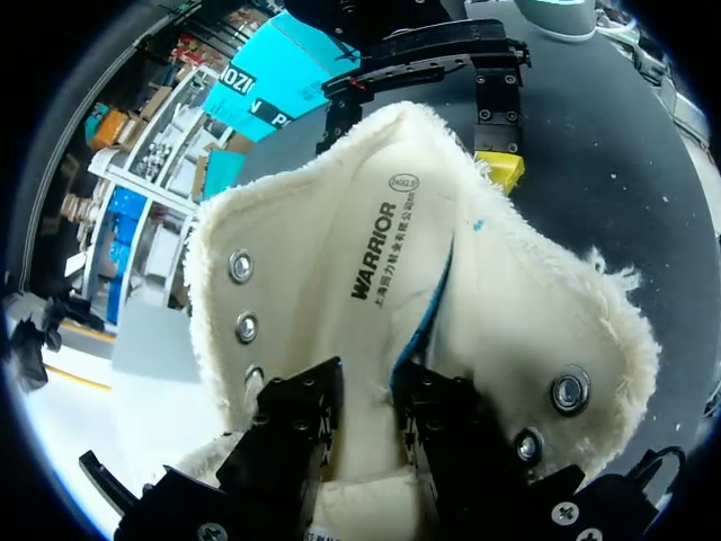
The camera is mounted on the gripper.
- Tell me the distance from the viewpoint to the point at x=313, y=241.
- 11.7 centimetres.
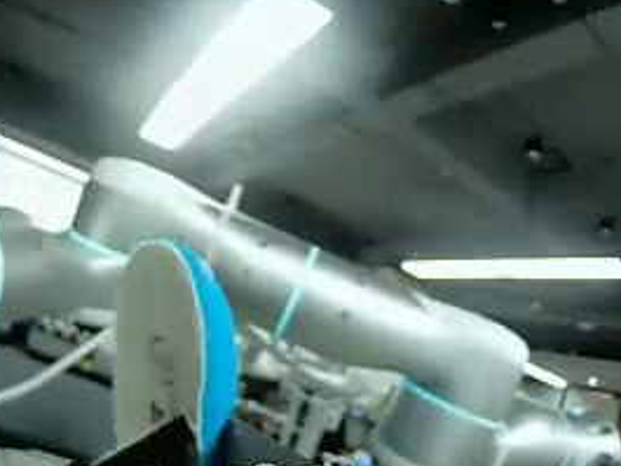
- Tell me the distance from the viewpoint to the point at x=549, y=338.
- 527.7 centimetres.
